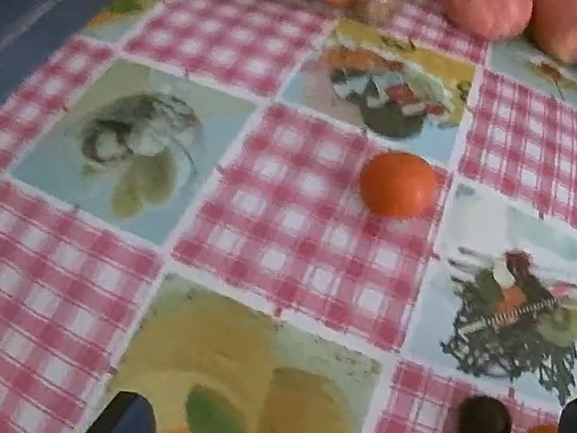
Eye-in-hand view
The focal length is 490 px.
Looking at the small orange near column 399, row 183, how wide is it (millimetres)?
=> 40mm
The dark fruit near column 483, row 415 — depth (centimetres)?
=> 20.0cm
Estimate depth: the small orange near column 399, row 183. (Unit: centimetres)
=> 23.8cm
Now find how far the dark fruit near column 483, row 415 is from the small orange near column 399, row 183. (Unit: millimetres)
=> 117mm
